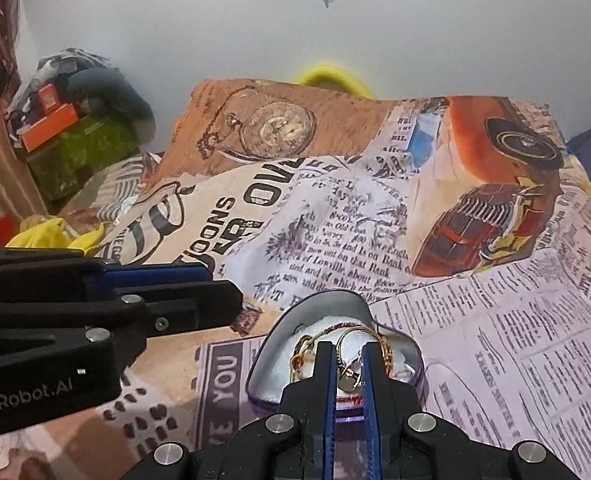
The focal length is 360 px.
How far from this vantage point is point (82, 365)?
0.226 ft

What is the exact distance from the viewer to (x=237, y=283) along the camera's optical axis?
0.30 meters

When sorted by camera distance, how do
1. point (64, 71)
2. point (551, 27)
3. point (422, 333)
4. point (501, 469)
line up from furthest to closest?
point (64, 71) > point (551, 27) > point (422, 333) > point (501, 469)

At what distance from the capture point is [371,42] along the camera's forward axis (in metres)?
1.17

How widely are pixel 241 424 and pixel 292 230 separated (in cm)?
17.4

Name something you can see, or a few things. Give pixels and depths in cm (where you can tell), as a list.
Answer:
- gold hoop earring (351,374)
- purple heart-shaped tin (279,347): 22.0 cm

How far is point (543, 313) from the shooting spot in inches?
8.12

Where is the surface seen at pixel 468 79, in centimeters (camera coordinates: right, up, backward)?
(62.8, 62.5, -113.5)

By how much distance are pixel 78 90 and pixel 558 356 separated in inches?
70.15

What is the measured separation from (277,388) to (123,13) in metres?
1.82

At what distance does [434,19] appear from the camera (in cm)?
103.9

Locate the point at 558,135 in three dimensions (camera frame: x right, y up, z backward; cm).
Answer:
(46.1, 20.0, -49.1)

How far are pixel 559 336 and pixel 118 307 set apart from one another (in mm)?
254

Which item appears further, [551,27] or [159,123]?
[159,123]

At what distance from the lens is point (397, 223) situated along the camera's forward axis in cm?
30.8

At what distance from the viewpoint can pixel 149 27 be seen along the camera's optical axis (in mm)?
1335

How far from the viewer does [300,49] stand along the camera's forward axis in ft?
4.15

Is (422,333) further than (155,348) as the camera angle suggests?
No
